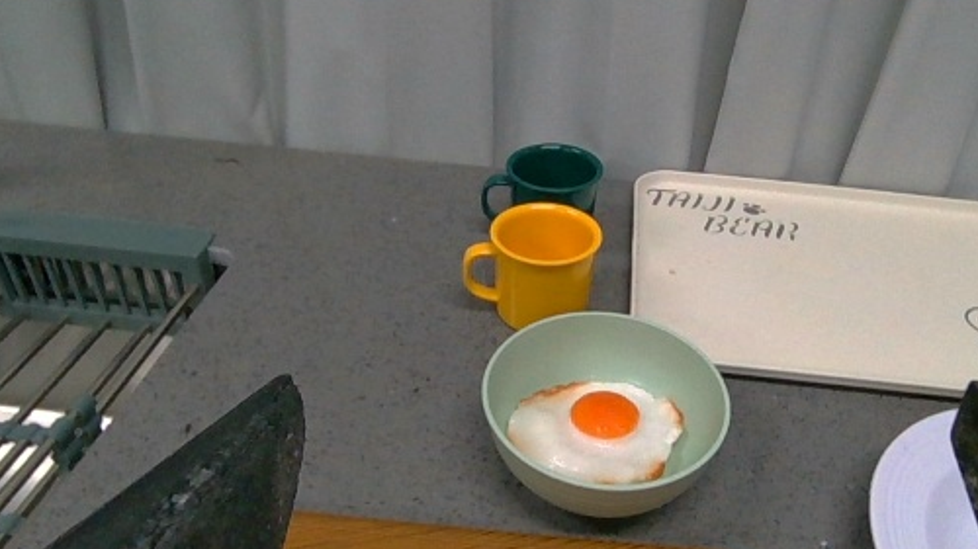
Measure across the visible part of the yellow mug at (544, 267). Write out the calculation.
Actual span ≈ 8.6 cm
Edge pixels: (469, 250), (591, 278)
Apparent span = √((591 - 469)² + (278 - 250)²) = 125 px
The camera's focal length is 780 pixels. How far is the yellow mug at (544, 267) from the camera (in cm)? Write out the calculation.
Depth = focal length · actual span / apparent span = 780 · 8.6 / 125 = 53.7 cm
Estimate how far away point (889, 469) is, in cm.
42.0
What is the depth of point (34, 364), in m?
0.595
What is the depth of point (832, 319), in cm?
58.8
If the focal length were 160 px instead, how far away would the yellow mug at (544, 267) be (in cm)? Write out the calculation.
Depth = focal length · actual span / apparent span = 160 · 8.6 / 125 = 11.0 cm
